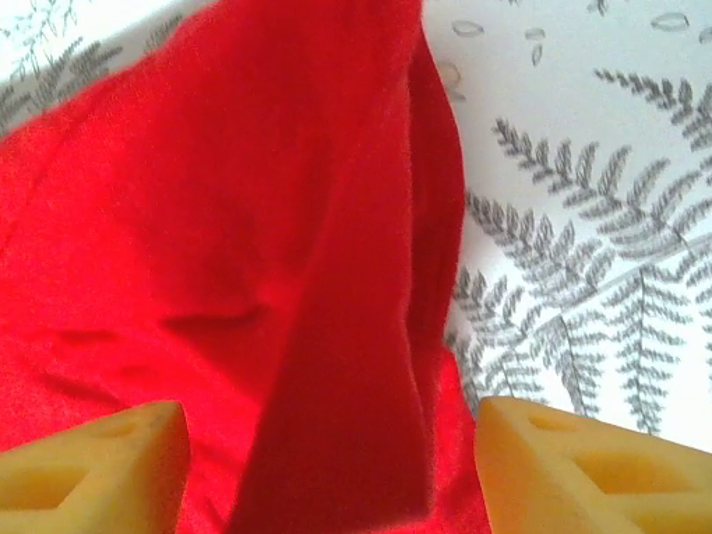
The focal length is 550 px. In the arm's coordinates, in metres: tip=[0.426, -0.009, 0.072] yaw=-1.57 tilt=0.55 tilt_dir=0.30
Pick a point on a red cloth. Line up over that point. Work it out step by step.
Red cloth: at (43, 308)
Going straight down, the gripper lands at: (366, 364)
Gap right in the image ~ -0.071 m
Gap up in the image ~ 0.018 m
Image right, in the arm's axes = (cos(yaw), sin(yaw)) = (cos(-1.57), sin(-1.57)) = (0.001, -1.000)
Image up, in the arm's axes = (-sin(yaw), cos(yaw)) = (1.000, 0.001)
Move = gap right * image right + gap up * image up = -0.071 * (0.001, -1.000) + 0.018 * (1.000, 0.001) = (0.018, 0.071) m
Goal = tip + move = (0.426, -0.009) + (0.018, 0.071) = (0.444, 0.062) m
Length of the move = sqrt(0.018**2 + 0.071**2) = 0.073 m
Lined up before moving (within 0.02 m)? 0.073 >= 0.02, so no
